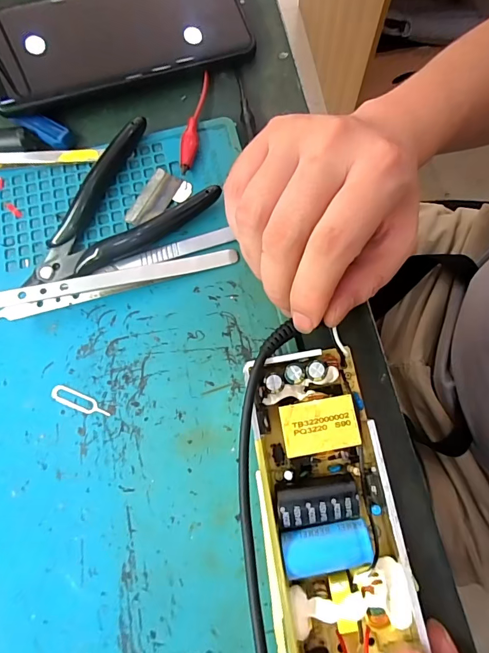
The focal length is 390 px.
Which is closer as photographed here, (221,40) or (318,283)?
(318,283)

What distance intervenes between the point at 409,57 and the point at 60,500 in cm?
109.4

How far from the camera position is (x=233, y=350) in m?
0.21

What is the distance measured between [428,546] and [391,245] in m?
0.14

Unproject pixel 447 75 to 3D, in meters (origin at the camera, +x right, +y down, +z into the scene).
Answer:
(0.129, -0.160, 0.229)

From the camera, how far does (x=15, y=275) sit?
0.23 meters

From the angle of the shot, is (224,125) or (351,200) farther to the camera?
(224,125)

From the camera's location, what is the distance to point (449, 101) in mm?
223

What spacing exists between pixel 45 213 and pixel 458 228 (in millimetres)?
424

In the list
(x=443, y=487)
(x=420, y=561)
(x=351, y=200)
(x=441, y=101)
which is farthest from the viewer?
(x=443, y=487)

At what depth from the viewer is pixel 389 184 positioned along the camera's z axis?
0.493ft

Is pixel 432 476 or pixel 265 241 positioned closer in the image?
pixel 265 241

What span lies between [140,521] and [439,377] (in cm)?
30.2

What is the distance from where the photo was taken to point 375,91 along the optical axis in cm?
93.8

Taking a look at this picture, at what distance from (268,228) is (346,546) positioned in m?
0.14

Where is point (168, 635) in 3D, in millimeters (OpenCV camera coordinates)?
(-33, 138, 190)

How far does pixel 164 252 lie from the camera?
0.23 metres

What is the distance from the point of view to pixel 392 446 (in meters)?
0.20

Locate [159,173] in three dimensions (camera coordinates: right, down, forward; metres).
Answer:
(-0.051, -0.095, 0.236)

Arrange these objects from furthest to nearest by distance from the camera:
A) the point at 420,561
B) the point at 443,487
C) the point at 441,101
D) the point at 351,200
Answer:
the point at 443,487, the point at 441,101, the point at 420,561, the point at 351,200

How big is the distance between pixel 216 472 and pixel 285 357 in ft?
0.23

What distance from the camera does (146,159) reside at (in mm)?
239

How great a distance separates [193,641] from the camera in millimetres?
189
